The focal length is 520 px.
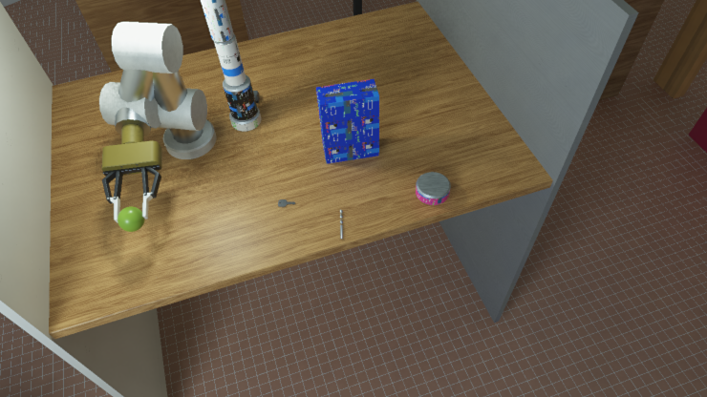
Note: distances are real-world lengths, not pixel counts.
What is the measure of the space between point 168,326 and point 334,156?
1.116 m

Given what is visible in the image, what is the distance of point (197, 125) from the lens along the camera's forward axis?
1337 millimetres

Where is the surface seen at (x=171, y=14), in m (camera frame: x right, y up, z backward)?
(-0.923, 0.931, -2.650)

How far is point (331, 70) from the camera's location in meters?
1.616

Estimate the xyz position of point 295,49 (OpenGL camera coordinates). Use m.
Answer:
(-0.187, 0.482, -1.688)

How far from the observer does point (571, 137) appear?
1196 mm

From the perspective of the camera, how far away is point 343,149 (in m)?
1.345

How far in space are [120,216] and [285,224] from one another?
36.8cm

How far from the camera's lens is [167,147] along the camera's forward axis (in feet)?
4.564

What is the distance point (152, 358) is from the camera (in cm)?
179.5

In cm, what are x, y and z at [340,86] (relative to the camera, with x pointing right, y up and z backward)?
(-3.2, 26.9, -125.2)

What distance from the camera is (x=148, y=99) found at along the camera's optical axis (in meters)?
1.253

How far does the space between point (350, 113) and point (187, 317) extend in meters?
1.214

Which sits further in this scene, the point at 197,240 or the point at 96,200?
the point at 96,200

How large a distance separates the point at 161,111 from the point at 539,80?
93.0 centimetres

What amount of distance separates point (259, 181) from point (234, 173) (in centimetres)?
7.6

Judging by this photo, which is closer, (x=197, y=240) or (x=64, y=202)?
(x=197, y=240)

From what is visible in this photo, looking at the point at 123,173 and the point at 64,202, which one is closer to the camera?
the point at 123,173

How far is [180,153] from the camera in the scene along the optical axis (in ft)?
4.531

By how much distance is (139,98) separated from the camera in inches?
48.59

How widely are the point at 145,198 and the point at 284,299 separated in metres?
0.993
